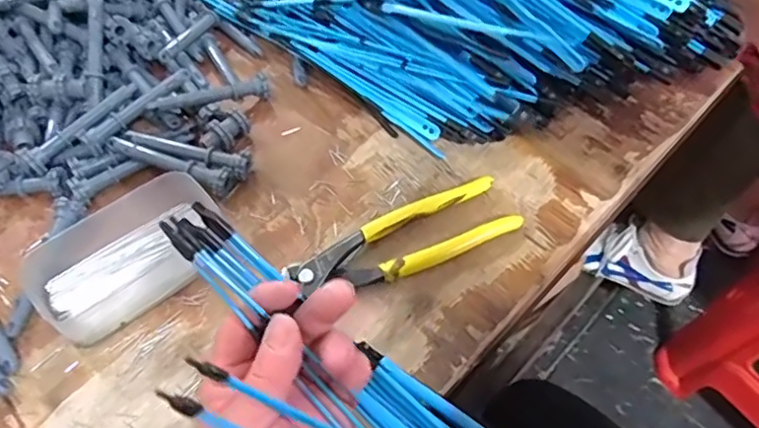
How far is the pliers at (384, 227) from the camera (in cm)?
39.5
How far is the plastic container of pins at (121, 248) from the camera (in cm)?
38.2
